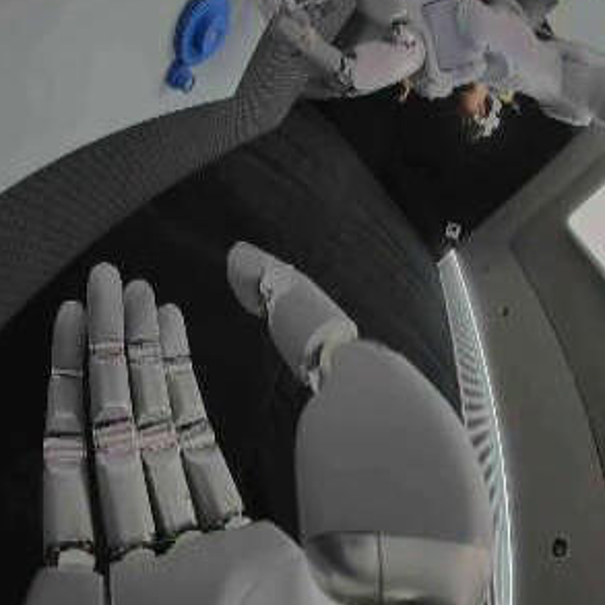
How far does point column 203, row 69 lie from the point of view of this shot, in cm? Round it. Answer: Close to 25 cm.
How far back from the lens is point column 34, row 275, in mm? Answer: That's 172 mm.
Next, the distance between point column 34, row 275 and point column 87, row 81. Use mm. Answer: Around 147 mm.
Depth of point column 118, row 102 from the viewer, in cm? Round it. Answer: Maybe 17 cm.
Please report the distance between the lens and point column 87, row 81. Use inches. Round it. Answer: Roughly 5 in.
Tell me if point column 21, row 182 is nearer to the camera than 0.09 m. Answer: No.
